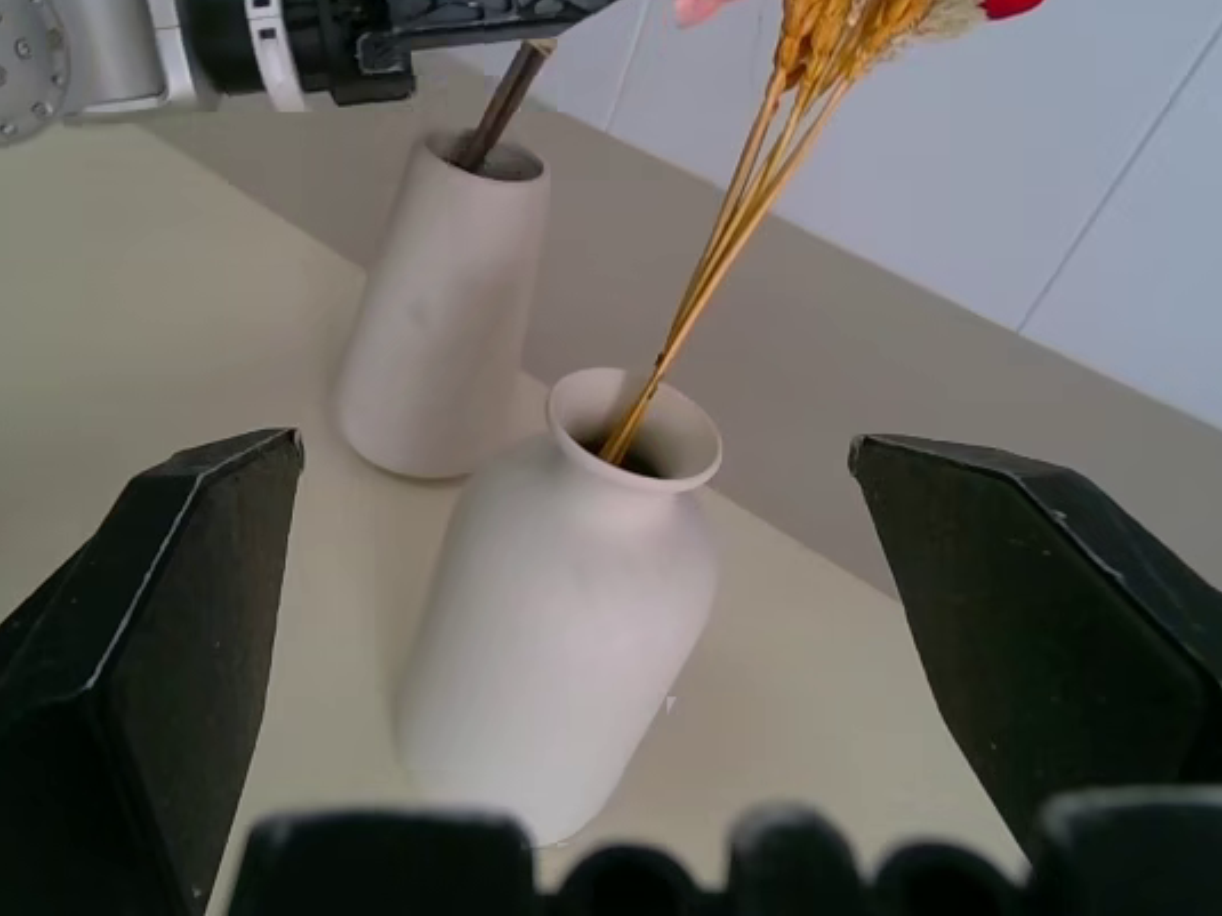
Question: How broad is the tapered vase @ <441, 320>?
Answer: 6.9 cm

Question: Quick one: depth of the bottle vase @ <558, 620>?
Answer: 23.3 cm

Question: What's the physical length of the tapered vase @ <441, 320>?
Answer: 14.7 cm

